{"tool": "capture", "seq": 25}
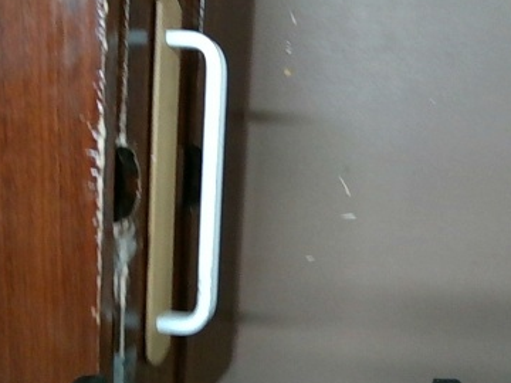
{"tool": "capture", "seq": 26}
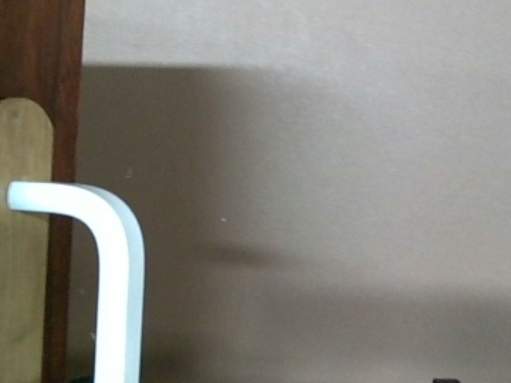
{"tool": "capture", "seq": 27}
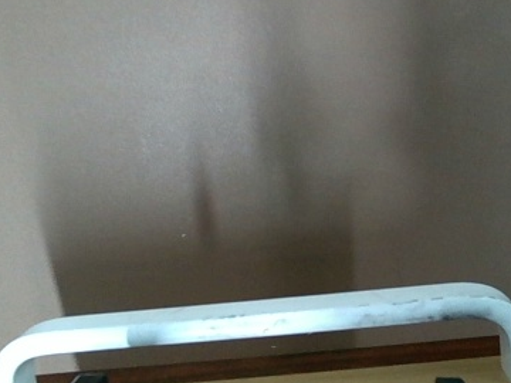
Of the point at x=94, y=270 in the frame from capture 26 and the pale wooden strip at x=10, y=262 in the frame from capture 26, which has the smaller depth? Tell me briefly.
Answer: The pale wooden strip at x=10, y=262 in the frame from capture 26 is nearer.
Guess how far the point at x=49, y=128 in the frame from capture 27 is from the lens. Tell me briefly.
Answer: 31.1 cm, roughly.
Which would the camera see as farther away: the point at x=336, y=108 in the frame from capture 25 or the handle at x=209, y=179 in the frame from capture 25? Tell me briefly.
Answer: The point at x=336, y=108 in the frame from capture 25, I'd say.
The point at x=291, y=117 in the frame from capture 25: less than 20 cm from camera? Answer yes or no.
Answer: No.
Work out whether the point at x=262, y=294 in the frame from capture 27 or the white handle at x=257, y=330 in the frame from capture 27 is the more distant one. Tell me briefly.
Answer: It's the point at x=262, y=294 in the frame from capture 27.
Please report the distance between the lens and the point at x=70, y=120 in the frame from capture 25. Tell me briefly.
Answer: Looks like 25.8 cm.
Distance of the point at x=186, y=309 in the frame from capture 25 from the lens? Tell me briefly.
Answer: Maybe 33.6 cm.
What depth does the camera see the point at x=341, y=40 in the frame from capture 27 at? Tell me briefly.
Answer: Roughly 28.0 cm.
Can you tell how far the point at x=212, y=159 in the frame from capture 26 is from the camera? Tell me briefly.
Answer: It's about 28.4 cm away.
